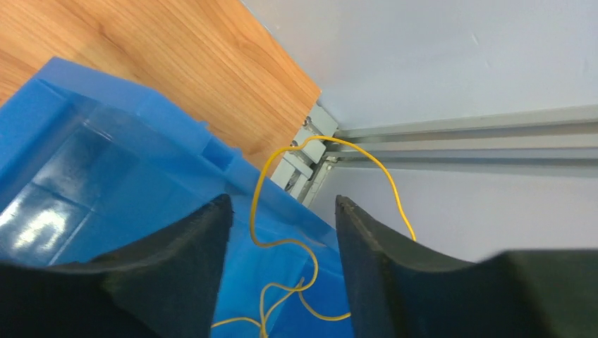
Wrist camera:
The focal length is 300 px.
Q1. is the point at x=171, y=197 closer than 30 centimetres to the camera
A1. Yes.

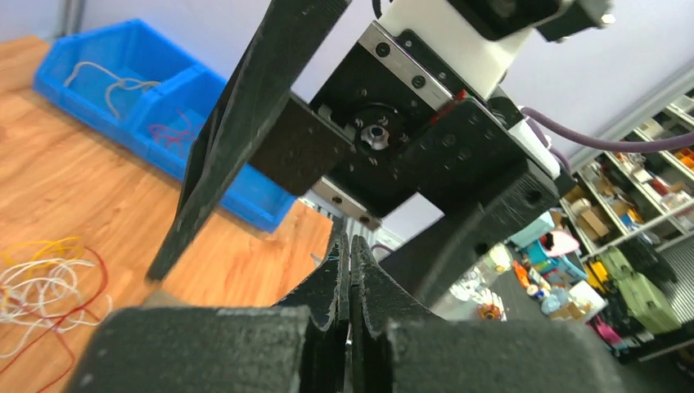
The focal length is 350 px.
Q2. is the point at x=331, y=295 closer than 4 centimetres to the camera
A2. No.

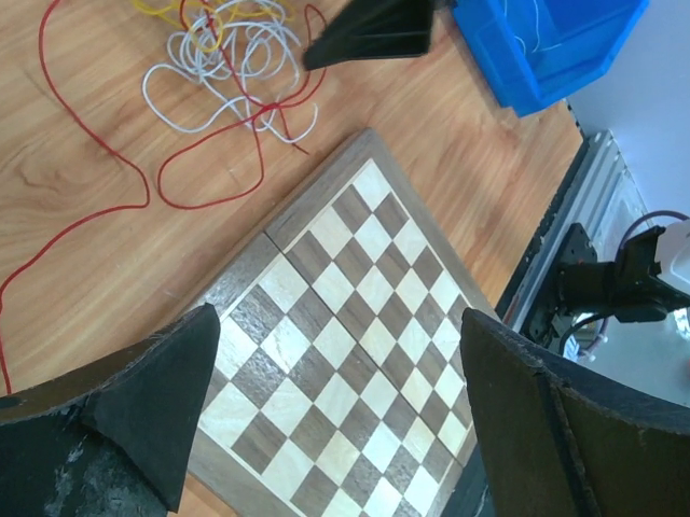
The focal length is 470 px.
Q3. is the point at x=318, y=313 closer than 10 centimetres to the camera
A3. No.

